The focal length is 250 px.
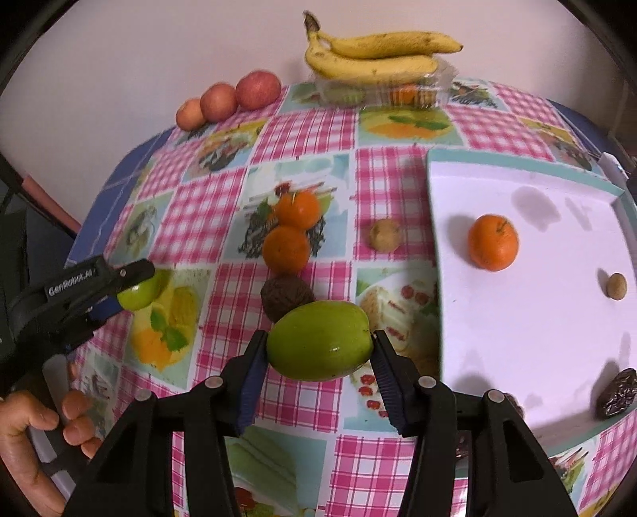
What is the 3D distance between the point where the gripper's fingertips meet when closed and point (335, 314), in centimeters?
3.2

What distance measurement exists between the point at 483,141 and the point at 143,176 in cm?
55.0

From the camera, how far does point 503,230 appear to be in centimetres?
12.3

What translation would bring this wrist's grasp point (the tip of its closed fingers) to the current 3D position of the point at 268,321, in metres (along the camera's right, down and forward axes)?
(-0.039, 0.001, 0.053)

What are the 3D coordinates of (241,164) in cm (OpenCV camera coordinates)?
(-9.2, -13.3, 26.9)

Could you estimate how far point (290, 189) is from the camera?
232 mm

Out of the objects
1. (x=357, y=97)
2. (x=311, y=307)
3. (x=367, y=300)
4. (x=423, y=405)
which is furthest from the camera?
(x=357, y=97)

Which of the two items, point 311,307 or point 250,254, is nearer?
point 311,307

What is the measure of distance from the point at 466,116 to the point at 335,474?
391 mm

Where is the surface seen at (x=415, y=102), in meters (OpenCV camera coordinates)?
(0.125, -0.219, 0.238)

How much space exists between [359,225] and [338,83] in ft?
0.633

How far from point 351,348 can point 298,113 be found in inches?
13.19

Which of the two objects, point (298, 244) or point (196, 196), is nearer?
point (298, 244)

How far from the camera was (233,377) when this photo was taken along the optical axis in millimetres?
79

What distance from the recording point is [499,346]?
0.413 feet

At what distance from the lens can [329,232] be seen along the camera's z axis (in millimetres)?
200

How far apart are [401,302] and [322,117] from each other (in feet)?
0.851

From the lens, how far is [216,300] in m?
0.201

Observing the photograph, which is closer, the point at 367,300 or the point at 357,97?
the point at 367,300

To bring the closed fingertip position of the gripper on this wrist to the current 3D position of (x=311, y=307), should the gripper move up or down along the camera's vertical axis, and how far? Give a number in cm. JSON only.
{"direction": "up", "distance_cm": 2.1}

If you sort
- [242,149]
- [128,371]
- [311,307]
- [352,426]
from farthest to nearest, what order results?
1. [242,149]
2. [128,371]
3. [352,426]
4. [311,307]

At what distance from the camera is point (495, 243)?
0.410 ft

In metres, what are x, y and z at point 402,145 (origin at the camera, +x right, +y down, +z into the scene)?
(0.086, -0.129, 0.213)

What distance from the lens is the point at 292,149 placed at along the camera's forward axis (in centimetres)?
25.3

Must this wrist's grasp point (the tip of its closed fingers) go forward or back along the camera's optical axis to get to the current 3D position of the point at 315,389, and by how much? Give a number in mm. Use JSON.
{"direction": "forward", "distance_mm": 23}

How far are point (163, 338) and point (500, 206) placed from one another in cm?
33.4

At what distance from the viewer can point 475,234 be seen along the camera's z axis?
136 millimetres
